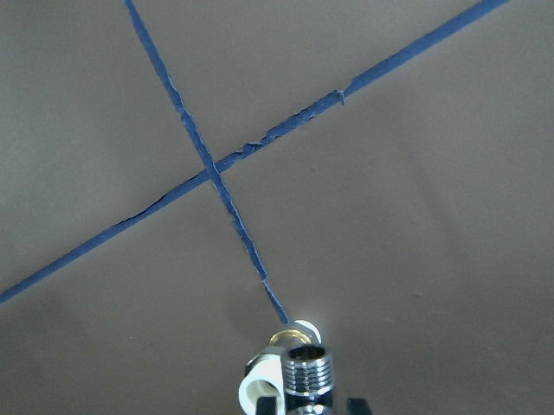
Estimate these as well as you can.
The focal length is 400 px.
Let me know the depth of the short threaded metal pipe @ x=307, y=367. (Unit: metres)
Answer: 0.172
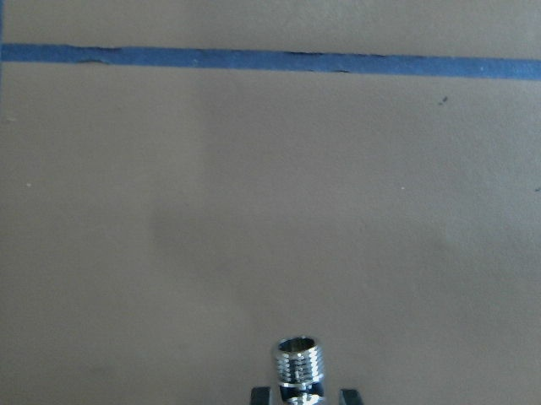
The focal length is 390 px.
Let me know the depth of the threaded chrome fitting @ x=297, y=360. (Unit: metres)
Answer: 0.167
